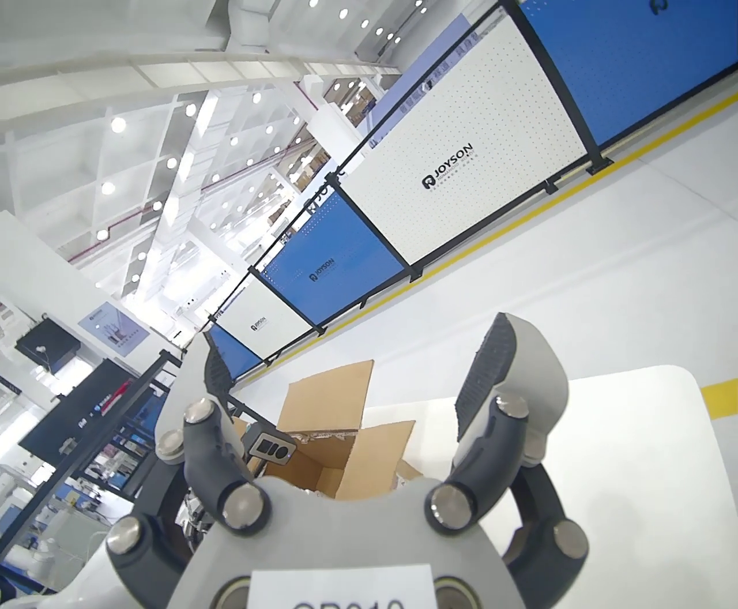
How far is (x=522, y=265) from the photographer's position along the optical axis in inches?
63.67

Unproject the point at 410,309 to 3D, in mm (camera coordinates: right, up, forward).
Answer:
(358, -71, 2249)

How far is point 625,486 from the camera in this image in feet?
0.910

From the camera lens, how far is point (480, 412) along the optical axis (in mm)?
77

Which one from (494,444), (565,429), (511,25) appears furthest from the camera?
(511,25)

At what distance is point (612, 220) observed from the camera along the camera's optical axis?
1.327m

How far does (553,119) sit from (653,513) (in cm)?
210.2

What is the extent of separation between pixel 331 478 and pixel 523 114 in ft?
7.025

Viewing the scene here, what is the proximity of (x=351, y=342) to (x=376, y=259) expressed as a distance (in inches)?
31.76

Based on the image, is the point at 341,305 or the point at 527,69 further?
the point at 341,305

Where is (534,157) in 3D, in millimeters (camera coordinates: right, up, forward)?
(1116, 963, 1796)

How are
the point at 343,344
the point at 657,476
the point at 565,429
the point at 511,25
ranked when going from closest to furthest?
1. the point at 657,476
2. the point at 565,429
3. the point at 511,25
4. the point at 343,344

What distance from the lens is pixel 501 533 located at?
0.335 m

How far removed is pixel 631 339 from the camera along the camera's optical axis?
2.996ft

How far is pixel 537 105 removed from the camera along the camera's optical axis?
1.603 m

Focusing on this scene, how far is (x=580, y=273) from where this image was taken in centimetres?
126.9

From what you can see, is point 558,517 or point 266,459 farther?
point 266,459

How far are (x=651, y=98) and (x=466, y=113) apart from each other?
3.353 feet

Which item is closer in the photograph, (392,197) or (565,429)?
(565,429)

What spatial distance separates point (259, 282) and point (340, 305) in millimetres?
913

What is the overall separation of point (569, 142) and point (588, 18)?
0.644m

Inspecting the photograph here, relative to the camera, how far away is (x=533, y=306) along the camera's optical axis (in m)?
1.354

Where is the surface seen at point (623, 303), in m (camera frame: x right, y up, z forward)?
(0.976, -0.004, 1.019)
